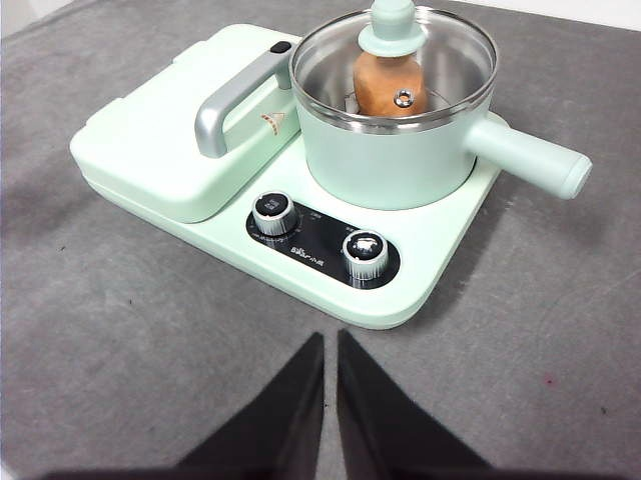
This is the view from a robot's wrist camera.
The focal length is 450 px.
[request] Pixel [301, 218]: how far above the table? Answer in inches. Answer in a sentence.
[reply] Pixel [301, 218] is 2.2 in above the table.
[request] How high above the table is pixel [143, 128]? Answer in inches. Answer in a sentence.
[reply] Measured up from the table, pixel [143, 128] is at 3.6 in.
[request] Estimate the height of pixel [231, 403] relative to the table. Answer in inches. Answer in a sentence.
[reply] Pixel [231, 403] is 0.0 in above the table.
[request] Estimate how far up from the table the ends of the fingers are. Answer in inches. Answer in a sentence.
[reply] The tool tip's height over the table is 8.7 in.
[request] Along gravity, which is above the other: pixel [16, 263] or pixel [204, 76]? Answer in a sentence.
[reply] Of pixel [16, 263] and pixel [204, 76], pixel [204, 76] is higher.
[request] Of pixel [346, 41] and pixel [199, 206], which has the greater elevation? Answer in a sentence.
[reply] Of pixel [346, 41] and pixel [199, 206], pixel [346, 41] is higher.
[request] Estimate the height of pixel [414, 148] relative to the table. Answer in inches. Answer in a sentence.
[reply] Pixel [414, 148] is 4.7 in above the table.
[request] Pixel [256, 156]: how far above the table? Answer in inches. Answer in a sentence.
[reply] Relative to the table, the height of pixel [256, 156] is 2.9 in.
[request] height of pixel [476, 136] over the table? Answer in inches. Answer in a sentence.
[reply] Measured up from the table, pixel [476, 136] is at 4.6 in.
